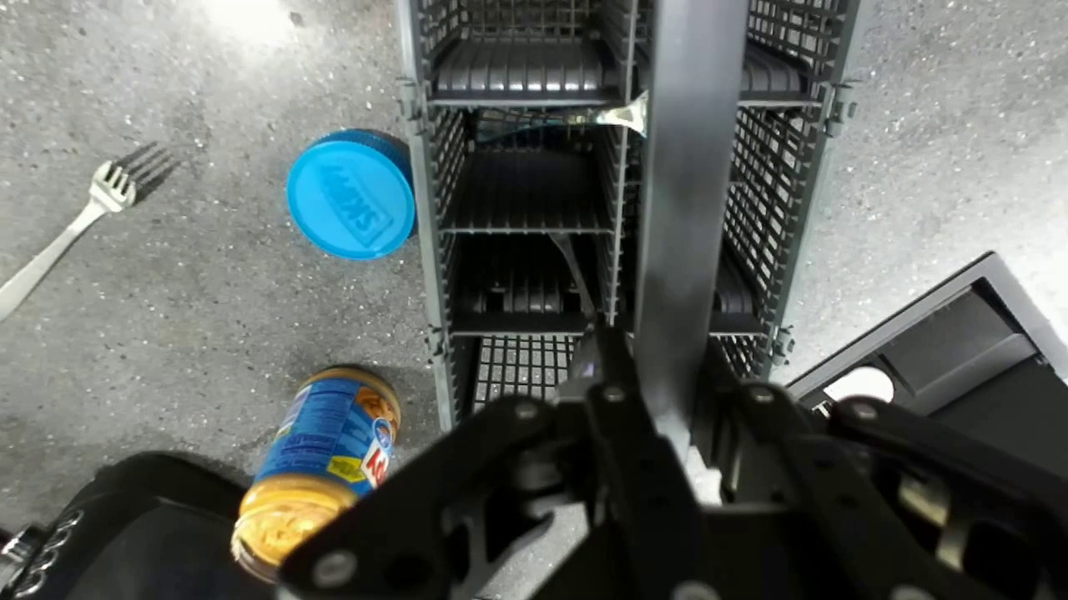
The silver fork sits 13.7 in from the camera.
